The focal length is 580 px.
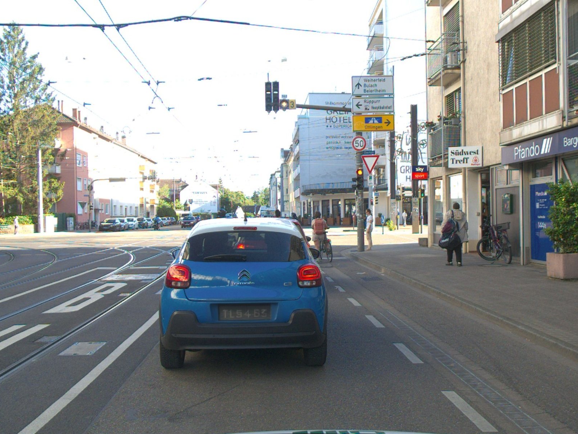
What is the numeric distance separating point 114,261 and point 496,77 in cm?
1333

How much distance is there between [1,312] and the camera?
9630mm

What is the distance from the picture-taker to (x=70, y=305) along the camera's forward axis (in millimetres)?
10098

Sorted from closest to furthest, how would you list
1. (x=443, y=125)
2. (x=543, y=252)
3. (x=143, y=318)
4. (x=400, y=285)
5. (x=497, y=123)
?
(x=143, y=318) < (x=400, y=285) < (x=543, y=252) < (x=497, y=123) < (x=443, y=125)

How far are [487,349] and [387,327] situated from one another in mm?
1757

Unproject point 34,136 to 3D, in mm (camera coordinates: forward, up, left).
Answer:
(58786, 7640, 25256)

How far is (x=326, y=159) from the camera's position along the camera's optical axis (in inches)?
2913

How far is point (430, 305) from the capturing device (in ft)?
32.5

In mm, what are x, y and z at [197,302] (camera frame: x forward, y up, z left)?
(5506, -768, 862)

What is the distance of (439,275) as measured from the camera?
13.1m

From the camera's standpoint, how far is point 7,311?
968 centimetres

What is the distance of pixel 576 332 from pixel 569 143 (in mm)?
5957

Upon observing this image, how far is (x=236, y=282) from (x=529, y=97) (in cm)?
1009

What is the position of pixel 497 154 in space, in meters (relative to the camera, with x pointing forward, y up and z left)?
(16.34, 1.67, -5.90)

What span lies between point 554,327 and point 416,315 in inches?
90.9

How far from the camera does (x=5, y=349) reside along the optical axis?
22.7 feet

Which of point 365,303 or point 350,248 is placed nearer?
point 365,303

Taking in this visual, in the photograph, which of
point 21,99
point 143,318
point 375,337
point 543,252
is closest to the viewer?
point 375,337

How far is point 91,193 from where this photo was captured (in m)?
63.1

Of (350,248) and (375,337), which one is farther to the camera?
(350,248)

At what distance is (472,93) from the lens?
18.2 meters

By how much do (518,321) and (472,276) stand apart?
5.03 metres

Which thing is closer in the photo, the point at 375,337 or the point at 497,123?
the point at 375,337
